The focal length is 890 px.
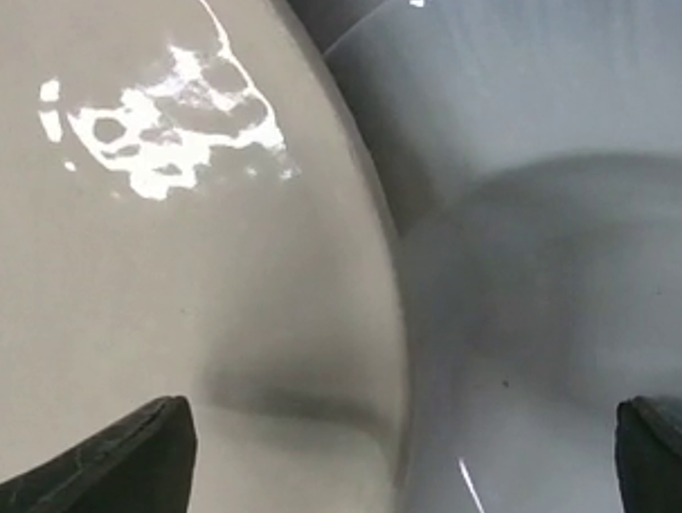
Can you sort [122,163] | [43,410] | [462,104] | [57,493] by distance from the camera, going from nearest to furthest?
[57,493] < [462,104] < [122,163] < [43,410]

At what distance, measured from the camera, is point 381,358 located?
5.55 inches

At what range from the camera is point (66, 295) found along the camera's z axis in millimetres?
169

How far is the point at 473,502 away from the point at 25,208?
4.05 inches

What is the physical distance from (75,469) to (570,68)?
0.263 ft

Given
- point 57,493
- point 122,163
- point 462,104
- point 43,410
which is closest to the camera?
point 57,493

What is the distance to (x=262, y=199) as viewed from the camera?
142 mm

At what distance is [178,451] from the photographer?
0.140 m

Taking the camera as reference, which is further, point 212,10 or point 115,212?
point 115,212

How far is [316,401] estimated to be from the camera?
0.497 feet

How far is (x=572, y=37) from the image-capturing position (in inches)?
4.40

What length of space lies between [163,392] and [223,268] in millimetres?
32

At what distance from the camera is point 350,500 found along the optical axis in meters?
0.155

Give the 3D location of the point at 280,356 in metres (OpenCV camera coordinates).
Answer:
(-0.010, 0.017, 0.152)

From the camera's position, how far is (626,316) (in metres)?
0.142

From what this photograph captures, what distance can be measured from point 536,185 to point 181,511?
0.249 feet

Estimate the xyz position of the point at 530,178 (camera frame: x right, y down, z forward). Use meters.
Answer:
(0.028, -0.012, 0.131)

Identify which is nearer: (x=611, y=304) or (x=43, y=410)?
(x=611, y=304)

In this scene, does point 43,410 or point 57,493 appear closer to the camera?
point 57,493

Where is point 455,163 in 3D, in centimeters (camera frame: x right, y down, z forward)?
(1.8, -1.4, 13.6)

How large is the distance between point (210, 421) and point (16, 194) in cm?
5.4

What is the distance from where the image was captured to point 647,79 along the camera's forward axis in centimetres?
10.8

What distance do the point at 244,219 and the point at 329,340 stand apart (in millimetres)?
24
